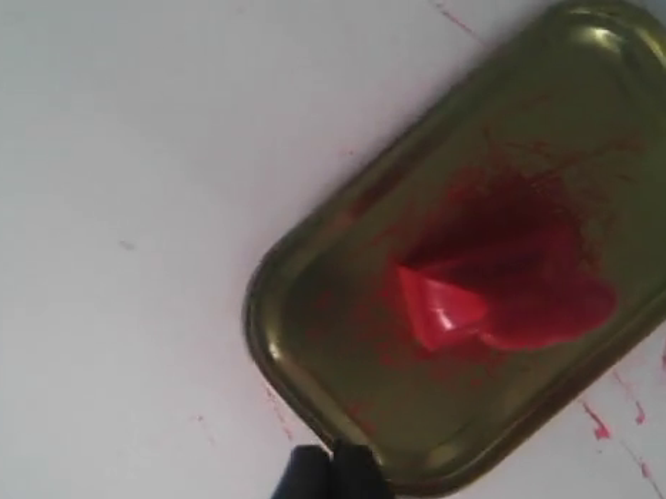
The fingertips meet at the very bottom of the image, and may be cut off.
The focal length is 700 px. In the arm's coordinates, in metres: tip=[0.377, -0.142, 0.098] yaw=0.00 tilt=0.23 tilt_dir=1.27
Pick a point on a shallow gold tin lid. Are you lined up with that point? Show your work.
Shallow gold tin lid: pixel (593, 99)
Going straight down, the gripper lands at: (307, 390)
Error right in the picture ≈ 0.077 m
Error up in the picture ≈ 0.078 m
Picture right, in the arm's axes = (cos(yaw), sin(yaw)) = (cos(0.00), sin(0.00)) = (1.000, 0.000)
Picture up, in the arm's axes = (-sin(yaw), cos(yaw)) = (0.000, 1.000)
Move = error right × picture right + error up × picture up = 0.077 × (1.000, 0.000) + 0.078 × (0.000, 1.000) = (0.077, 0.078) m
Goal = tip + move = (0.377, -0.142) + (0.077, 0.078) = (0.454, -0.064) m
Length of the move = √(0.077² + 0.078²) = 0.110 m
Lined up (within 0.02 m)? 0.110 ≥ 0.02, so no
